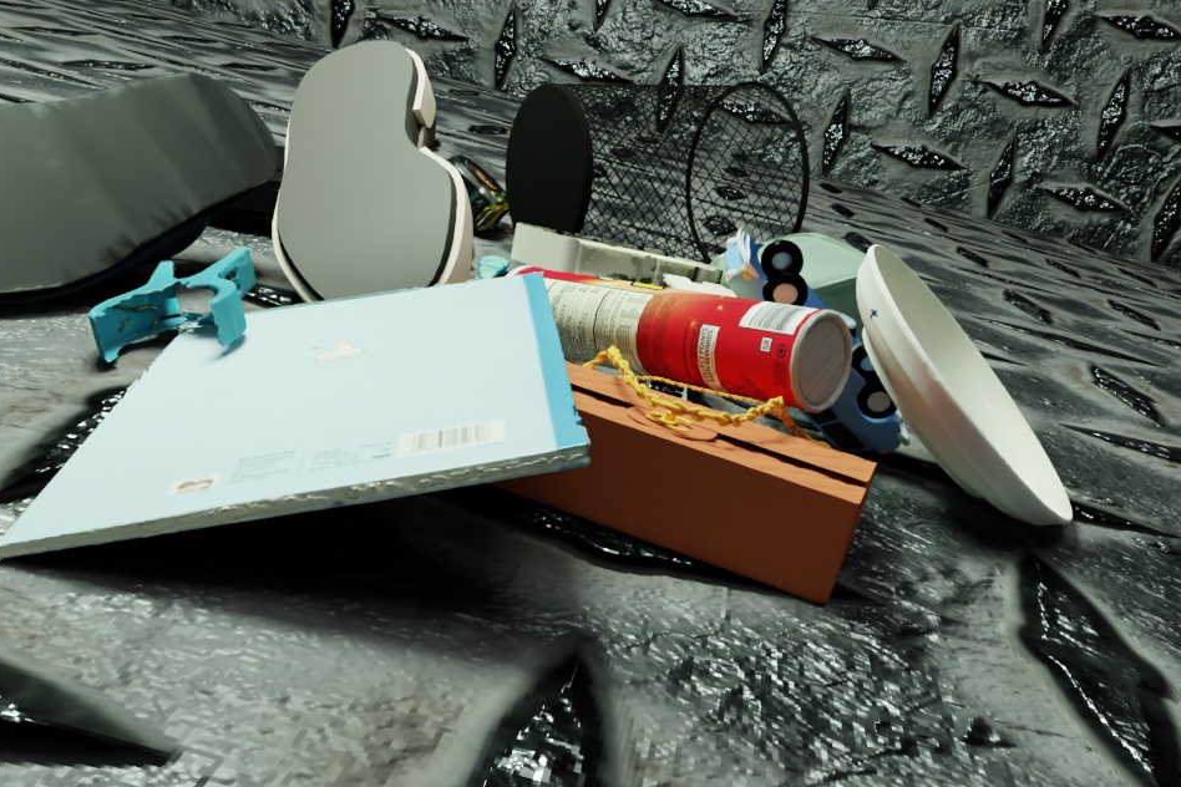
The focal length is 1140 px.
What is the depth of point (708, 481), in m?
0.485
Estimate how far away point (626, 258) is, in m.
0.811
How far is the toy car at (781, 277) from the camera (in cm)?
64.1
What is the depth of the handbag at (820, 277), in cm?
88.2
